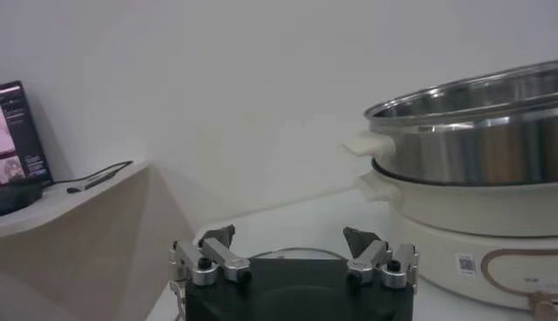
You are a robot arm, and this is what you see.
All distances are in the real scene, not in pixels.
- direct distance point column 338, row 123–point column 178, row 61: 0.413 m
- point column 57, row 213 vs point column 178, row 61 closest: Point column 57, row 213
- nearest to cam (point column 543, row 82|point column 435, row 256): Point column 435, row 256
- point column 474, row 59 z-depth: 0.659 m
